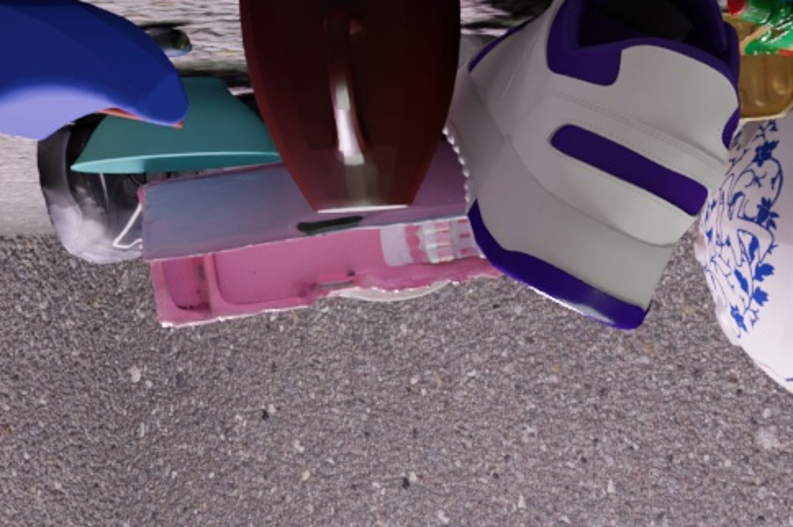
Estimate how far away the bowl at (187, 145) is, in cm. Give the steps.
Endpoints: (72, 167), (276, 148)
Actual size ~ 11.6 cm
Apparent size = sqrt((276 - 72)**2 + (167 - 148)**2) = 205 px
Focal length ~ 1500 px
Depth = focal length * actual size / apparent size = 1500 * 11.6 / 205 = 84.9 cm
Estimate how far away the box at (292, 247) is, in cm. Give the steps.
Endpoints: (142, 256), (468, 206)
Actual size ~ 19.5 cm
Apparent size = sqrt((468 - 142)**2 + (256 - 206)**2) = 330 px
Depth = focal length * actual size / apparent size = 1500 * 19.5 / 330 = 88.6 cm
